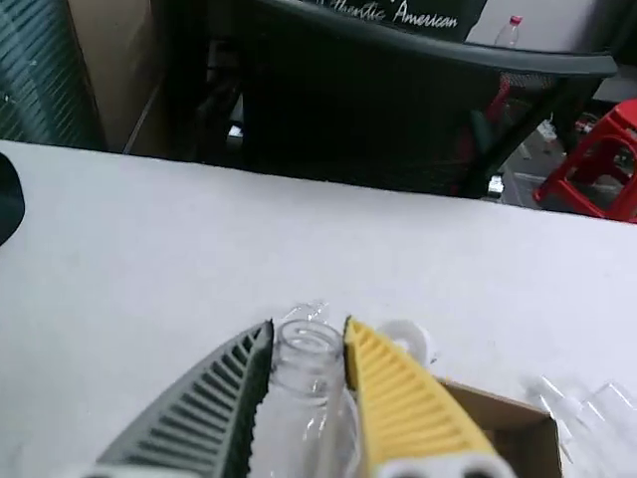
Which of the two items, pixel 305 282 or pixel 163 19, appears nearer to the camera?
pixel 305 282

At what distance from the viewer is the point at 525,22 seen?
1.831m

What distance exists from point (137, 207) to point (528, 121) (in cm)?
54.1

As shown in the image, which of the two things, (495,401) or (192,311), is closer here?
(495,401)

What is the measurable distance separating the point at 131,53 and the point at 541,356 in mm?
1227

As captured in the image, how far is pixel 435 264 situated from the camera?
516 millimetres

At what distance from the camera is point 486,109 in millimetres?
616

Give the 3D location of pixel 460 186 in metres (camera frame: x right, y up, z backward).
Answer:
(0.245, 0.091, -0.784)

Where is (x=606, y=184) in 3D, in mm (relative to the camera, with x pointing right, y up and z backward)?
(1155, 219, -1815)

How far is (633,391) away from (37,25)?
4.047 ft

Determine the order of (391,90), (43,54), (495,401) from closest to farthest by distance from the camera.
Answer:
(495,401) → (391,90) → (43,54)

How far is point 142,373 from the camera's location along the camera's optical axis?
388 mm

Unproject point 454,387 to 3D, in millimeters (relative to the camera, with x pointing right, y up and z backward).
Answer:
(109, -120, -365)

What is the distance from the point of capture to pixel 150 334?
16.24 inches

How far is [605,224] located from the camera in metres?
0.605

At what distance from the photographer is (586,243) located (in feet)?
1.891

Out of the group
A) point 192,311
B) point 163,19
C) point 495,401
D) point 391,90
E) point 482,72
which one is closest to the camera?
point 495,401

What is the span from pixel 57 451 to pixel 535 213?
1.916 feet

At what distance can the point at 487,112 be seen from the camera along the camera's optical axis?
62.4cm

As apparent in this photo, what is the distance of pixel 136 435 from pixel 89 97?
3.885ft

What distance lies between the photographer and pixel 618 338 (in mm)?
488

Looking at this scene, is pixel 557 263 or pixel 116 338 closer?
pixel 116 338

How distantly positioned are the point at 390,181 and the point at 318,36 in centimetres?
30.4
